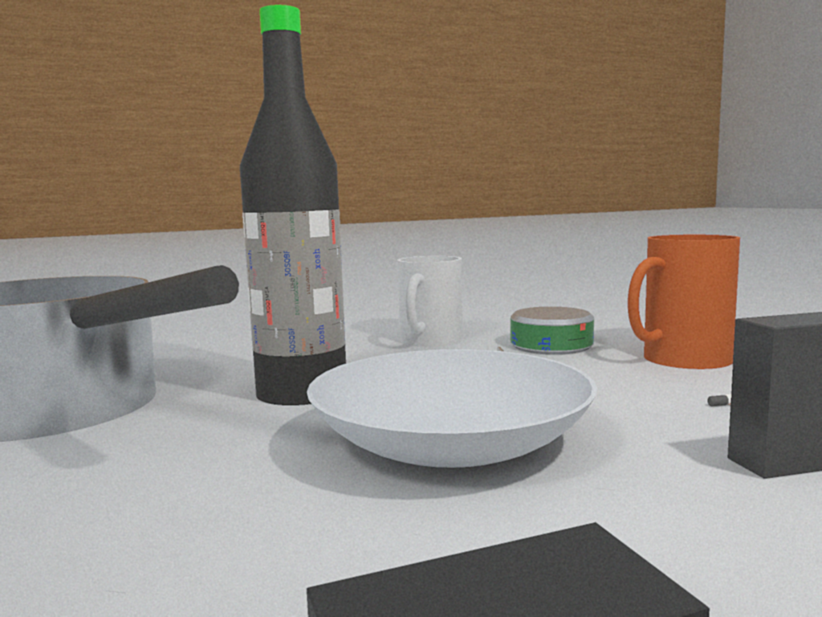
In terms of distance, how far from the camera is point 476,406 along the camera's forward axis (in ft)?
1.594

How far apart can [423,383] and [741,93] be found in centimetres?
444.0

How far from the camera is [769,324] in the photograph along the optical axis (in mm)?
361

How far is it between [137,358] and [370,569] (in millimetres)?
311

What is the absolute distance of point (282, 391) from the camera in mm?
520

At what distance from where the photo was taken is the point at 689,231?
7.461 ft

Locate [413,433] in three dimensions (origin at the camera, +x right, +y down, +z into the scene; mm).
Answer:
(1, 65, 345)

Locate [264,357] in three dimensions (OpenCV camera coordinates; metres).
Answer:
(-0.115, 0.039, 0.522)

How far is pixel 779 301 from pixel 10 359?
0.902 metres

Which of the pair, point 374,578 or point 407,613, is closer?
point 407,613

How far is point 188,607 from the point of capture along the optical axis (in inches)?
10.55

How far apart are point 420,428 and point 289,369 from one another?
0.409 ft

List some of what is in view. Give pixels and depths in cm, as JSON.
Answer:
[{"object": "bowl", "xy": [452, 404], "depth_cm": 49.1}, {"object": "mug", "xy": [687, 300], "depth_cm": 58.2}]

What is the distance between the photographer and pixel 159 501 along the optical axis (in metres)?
0.363

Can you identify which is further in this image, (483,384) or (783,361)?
(483,384)

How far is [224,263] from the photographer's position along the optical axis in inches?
64.67

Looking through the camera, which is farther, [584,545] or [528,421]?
[528,421]

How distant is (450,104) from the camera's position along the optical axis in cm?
370.1
